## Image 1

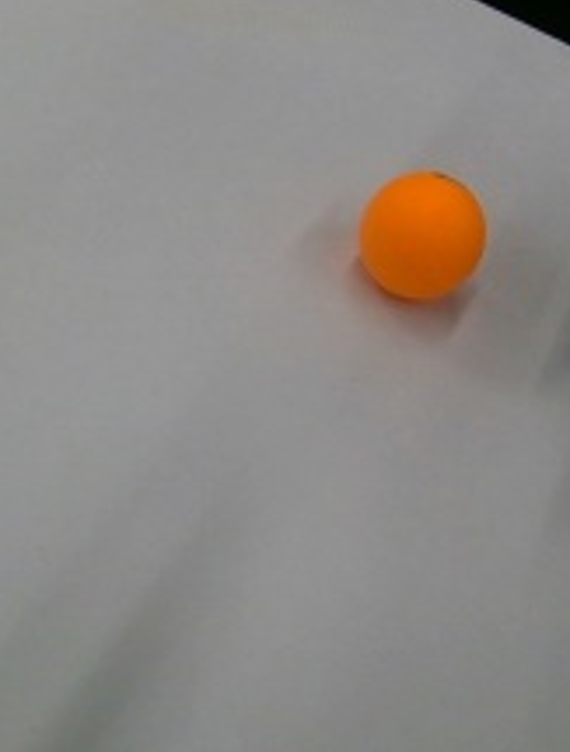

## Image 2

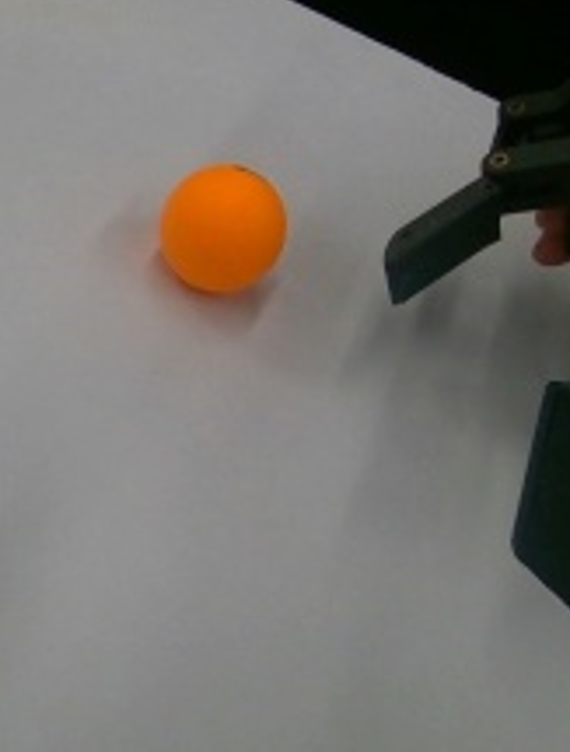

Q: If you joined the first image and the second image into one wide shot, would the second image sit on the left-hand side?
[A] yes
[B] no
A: B
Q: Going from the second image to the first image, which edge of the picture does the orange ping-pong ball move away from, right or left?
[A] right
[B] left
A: B
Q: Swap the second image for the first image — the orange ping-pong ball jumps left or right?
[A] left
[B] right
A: B
